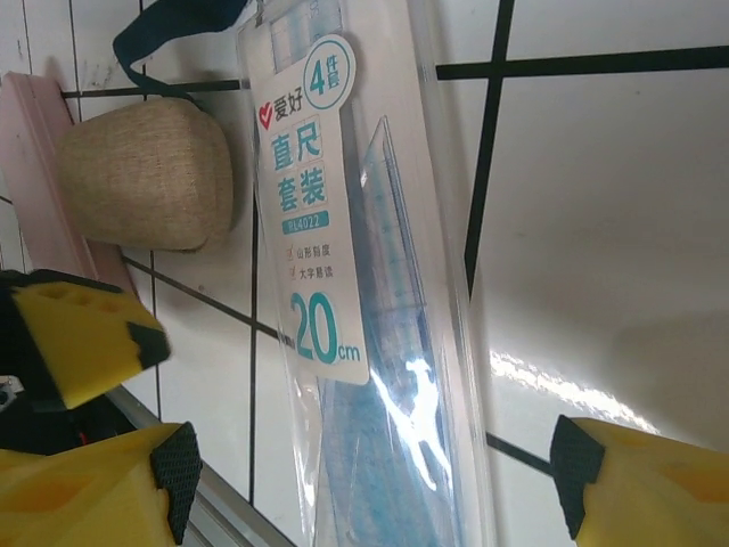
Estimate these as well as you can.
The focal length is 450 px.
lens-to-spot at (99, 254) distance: 0.276 meters
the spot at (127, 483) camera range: 0.068 meters
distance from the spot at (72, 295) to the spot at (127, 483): 0.152 meters
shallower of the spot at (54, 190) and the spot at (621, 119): The spot at (621, 119)
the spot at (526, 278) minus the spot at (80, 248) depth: -0.155 meters
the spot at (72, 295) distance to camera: 0.190 meters
